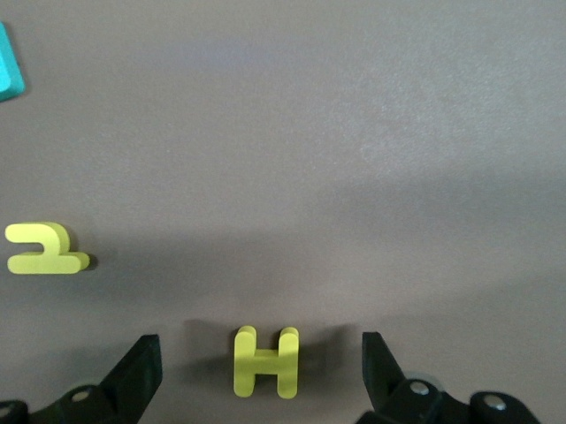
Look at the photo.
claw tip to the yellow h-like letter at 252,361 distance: 0.5 inches
